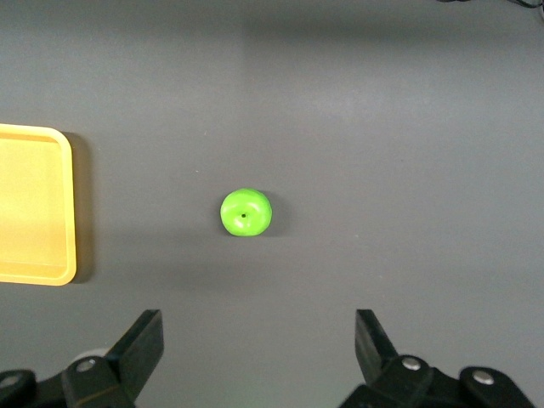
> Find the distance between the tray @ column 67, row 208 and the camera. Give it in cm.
53.7 cm.
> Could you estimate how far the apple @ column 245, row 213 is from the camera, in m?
0.492 m.
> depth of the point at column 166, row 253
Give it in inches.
22.7 in.
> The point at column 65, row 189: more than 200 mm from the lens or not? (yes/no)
Yes.
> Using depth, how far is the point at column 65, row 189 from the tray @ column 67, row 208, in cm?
3.3 cm.
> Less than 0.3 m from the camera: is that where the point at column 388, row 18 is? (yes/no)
No.
